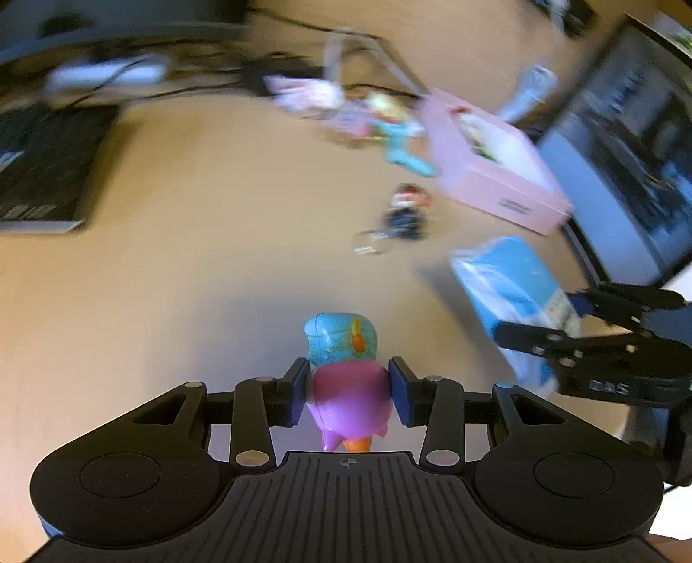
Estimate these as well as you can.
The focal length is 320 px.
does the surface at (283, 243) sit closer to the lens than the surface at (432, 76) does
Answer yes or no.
Yes.
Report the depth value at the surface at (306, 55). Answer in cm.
38.7 cm.
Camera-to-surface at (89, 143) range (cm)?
17.4 cm.
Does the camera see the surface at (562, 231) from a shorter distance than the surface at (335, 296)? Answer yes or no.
No.
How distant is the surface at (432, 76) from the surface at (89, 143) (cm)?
50.4 cm.
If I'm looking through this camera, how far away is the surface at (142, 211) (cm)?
20.5 cm.
